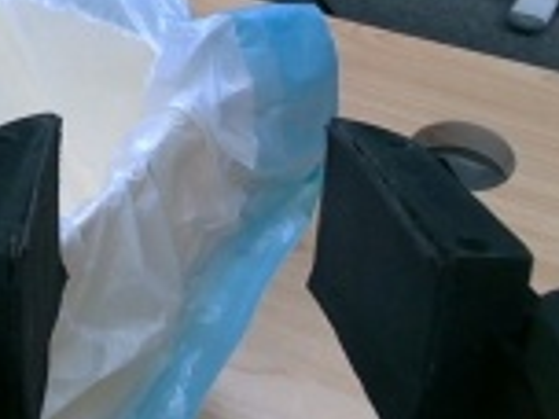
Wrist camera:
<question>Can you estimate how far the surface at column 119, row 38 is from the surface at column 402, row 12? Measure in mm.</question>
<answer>Best guess: 1420 millimetres.</answer>
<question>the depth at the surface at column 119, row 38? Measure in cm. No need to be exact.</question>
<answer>Somewhere near 24 centimetres.</answer>
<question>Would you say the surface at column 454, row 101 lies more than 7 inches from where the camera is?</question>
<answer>yes</answer>
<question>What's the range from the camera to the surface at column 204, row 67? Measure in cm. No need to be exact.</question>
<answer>Close to 21 centimetres.</answer>
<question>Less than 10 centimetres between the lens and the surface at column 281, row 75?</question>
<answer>no</answer>
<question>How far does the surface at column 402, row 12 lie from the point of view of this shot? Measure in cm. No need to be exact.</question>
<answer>It's about 160 centimetres away.</answer>
